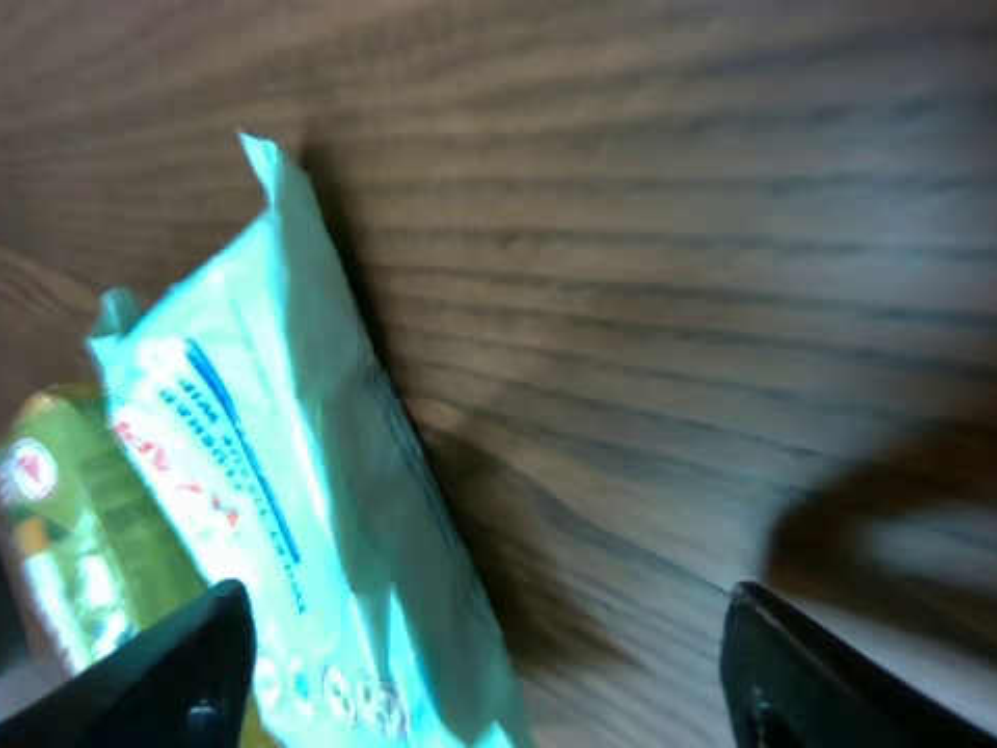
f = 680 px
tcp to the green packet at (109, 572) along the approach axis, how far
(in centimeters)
5.1 centimeters

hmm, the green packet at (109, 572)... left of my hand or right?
left

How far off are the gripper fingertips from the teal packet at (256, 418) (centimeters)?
5.3 centimeters

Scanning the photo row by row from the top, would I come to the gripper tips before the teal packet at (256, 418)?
no

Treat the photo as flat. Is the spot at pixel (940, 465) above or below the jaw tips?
above

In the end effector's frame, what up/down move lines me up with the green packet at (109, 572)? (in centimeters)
3.7 centimeters down

